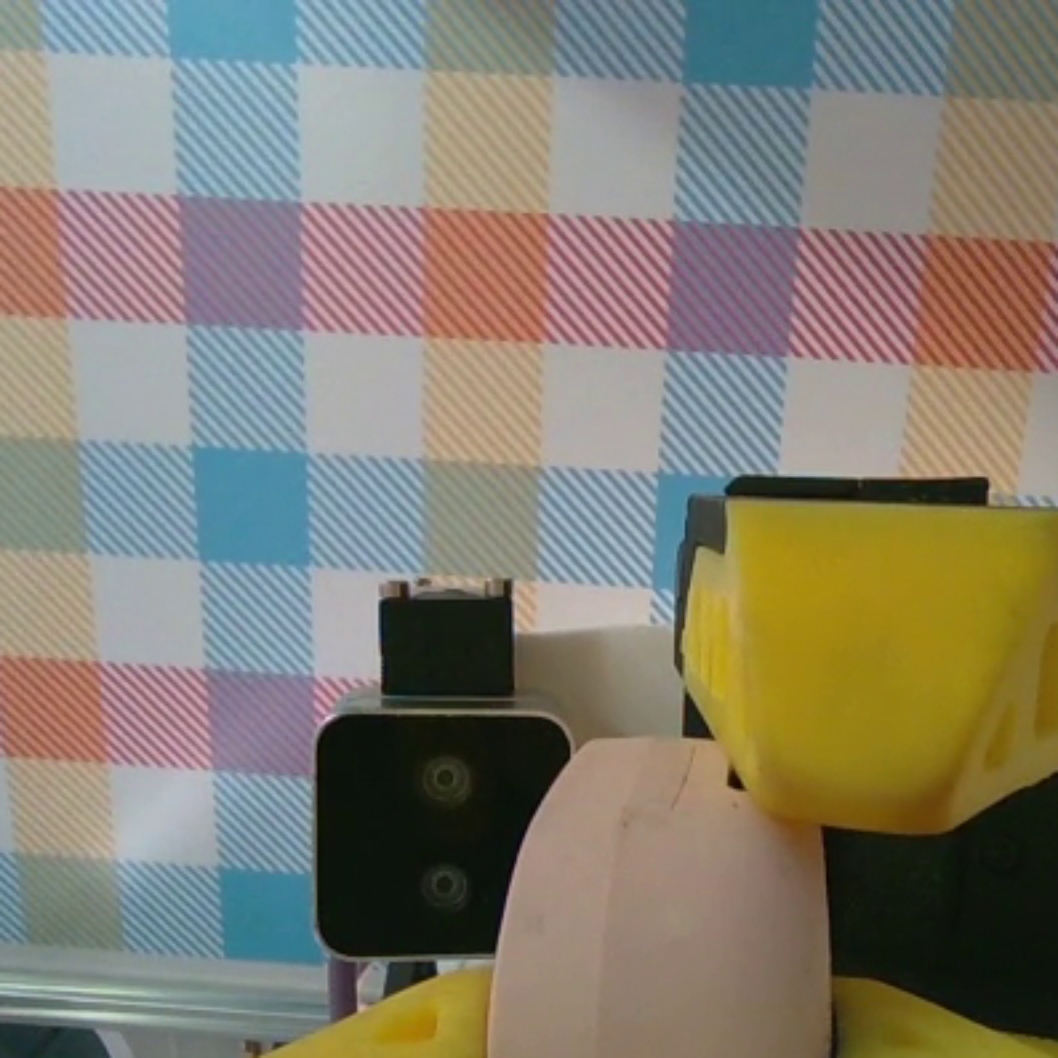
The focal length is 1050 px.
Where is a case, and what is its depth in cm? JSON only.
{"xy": [656, 1014], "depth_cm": 7.7}
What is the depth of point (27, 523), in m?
0.81
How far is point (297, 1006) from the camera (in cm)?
88.6
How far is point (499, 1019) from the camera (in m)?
0.08
